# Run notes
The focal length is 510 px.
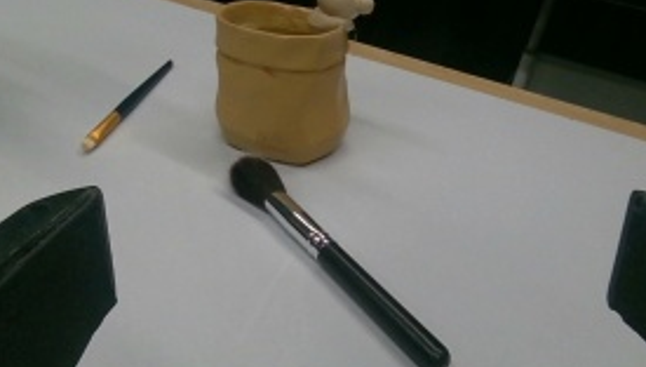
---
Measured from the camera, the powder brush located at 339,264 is 22.3 centimeters away.
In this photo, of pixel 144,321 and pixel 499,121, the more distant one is pixel 499,121.
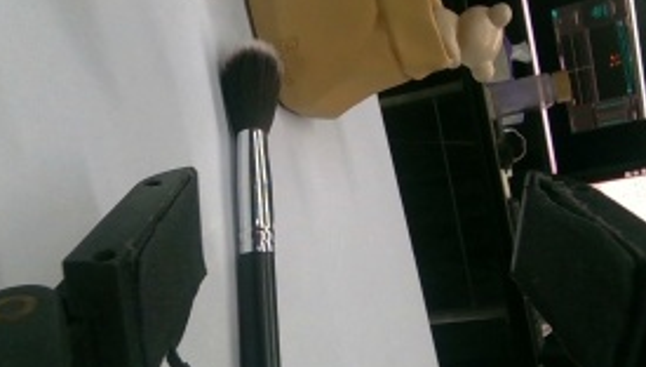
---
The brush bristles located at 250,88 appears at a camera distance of 18.8 centimeters.
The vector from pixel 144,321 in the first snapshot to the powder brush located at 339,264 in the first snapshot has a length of 8.3 centimeters.
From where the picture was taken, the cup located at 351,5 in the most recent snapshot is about 21.0 centimeters away.
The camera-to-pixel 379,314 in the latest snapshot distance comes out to 31.9 centimeters.
